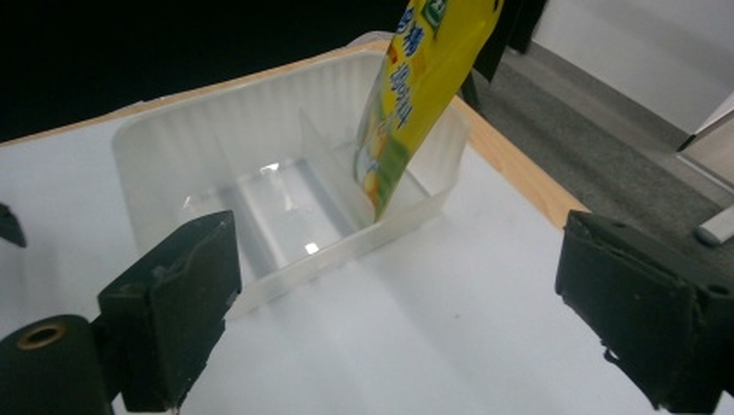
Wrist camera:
**Question:** Distance of pixel <617, 370> from the lens?
1. 43.4 inches
2. 5.0 inches
3. 21.1 inches
4. 10.2 inches
**Answer:** 4

**Question:** Depth estimate for pixel <220, 113>, please.
1. 11.9 inches
2. 5.8 inches
3. 8.3 inches
**Answer:** 1

**Question:** Farther one, pixel <269, 31> or pixel <111, 239>?
1. pixel <111, 239>
2. pixel <269, 31>
**Answer:** 2

**Question:** Range to pixel <38, 156>?
1. 7.3 inches
2. 3.6 inches
3. 1.8 inches
4. 14.6 inches
**Answer:** 4

**Question:** Does pixel <158, 211> fall at a range of less than 6 inches from the camera?
1. Yes
2. No
**Answer:** 2

**Question:** Distance from pixel <38, 156> to pixel <617, 370>?
1. 13.0 inches
2. 21.2 inches
**Answer:** 2

